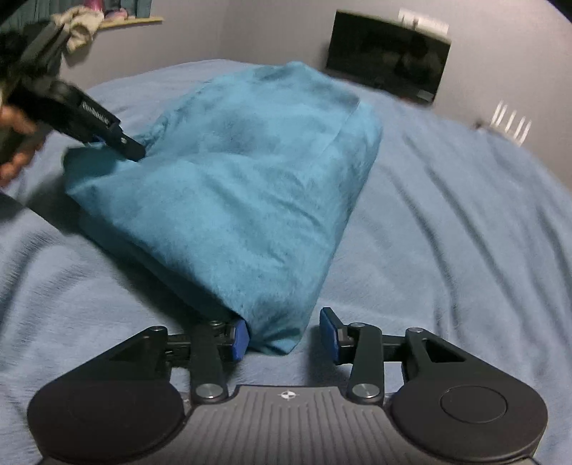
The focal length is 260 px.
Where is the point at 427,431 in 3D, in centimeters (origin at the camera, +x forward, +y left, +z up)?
(4.0, -2.9, -3.8)

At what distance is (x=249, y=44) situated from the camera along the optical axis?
5.839 feet

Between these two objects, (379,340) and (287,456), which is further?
(379,340)

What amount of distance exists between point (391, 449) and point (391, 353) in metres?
0.053

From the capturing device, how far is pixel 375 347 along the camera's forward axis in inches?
3.17

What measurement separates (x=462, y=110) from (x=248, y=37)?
1.815 m

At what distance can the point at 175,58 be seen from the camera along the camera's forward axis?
5.235 ft

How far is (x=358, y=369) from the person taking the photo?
6.8 centimetres

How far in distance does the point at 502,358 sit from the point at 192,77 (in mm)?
845

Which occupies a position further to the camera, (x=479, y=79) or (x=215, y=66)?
(x=479, y=79)

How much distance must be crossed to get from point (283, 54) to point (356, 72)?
26.60 inches

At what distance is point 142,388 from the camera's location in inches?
2.05

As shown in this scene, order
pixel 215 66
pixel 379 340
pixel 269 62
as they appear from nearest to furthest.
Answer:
pixel 379 340, pixel 215 66, pixel 269 62

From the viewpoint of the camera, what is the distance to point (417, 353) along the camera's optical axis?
7.2 cm

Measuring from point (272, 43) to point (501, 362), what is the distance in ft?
7.824

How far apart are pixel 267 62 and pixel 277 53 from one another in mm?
123

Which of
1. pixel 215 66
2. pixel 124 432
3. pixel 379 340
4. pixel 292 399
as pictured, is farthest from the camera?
pixel 215 66

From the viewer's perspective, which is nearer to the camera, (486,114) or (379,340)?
(379,340)

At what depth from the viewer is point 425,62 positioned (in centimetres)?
119.1

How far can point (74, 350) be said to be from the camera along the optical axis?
0.123 metres

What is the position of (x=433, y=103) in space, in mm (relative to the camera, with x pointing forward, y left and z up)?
(1395, -989, 986)

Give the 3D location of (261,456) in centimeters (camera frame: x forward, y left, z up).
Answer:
(3.9, 0.5, -3.9)

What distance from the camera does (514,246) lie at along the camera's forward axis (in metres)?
0.254
